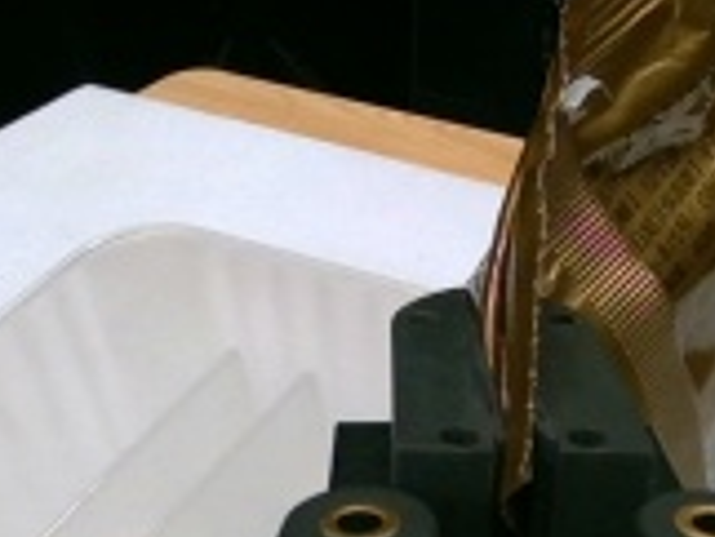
Query: At which pixel can you see the tray, and how far away, in centimetres?
Result: (15, 450), 24.4 cm
Query: Can you tell how far the packet at (646, 184) is from the camera? (Unit: centimetres)
Result: The range from the camera to the packet at (646, 184) is 10.6 cm.
Query: Depth to the spot at (410, 295), please. (Unit: centimetres)
Result: The z-distance from the camera to the spot at (410, 295) is 24.4 cm.
